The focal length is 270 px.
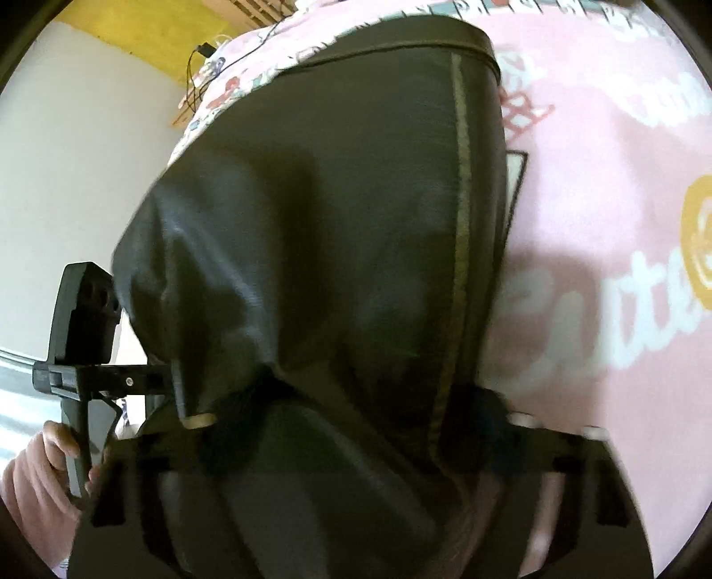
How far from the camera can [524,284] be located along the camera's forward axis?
9.8 cm

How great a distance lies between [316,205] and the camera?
0.12 m

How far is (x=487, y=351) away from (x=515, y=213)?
62 millimetres

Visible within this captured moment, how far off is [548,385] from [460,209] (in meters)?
0.08

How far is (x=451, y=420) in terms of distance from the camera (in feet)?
0.29

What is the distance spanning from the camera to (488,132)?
0.324 ft

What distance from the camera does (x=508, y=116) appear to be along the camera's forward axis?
0.11m

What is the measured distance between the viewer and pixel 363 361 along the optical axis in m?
0.10

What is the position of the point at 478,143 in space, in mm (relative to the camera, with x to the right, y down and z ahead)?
(52, -66, 97)

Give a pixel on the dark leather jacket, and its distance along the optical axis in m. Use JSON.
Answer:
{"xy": [338, 248], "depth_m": 0.113}

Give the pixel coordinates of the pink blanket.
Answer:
(601, 231)

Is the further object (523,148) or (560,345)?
(523,148)

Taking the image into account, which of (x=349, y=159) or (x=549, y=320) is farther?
(x=349, y=159)

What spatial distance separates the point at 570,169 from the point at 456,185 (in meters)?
0.07

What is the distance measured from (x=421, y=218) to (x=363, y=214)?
0.081ft

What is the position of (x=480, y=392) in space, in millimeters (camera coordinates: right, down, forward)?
(47, 37, 94)

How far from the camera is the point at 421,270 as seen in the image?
0.318 ft

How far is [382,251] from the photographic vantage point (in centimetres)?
10.5
